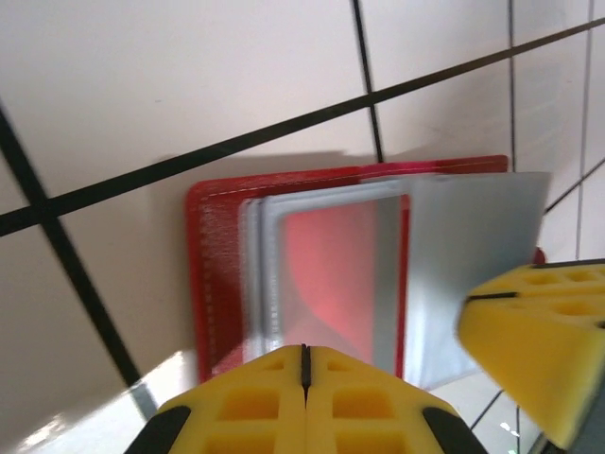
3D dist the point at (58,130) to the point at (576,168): 299 millimeters
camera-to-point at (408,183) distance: 134 millimeters
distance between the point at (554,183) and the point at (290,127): 207 millimeters
